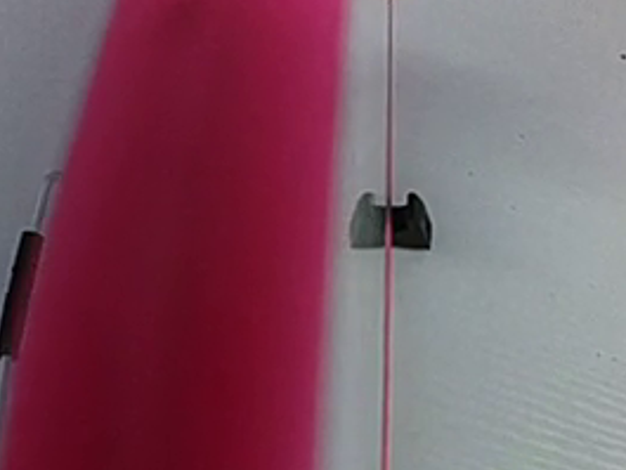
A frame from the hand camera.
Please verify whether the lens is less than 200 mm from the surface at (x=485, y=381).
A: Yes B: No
B
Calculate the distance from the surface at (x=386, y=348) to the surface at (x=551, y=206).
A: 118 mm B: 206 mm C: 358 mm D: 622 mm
A
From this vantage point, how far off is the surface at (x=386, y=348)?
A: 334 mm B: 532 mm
A
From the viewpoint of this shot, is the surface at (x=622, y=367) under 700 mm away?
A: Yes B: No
A
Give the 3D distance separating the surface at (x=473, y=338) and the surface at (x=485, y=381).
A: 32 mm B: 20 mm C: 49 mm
B
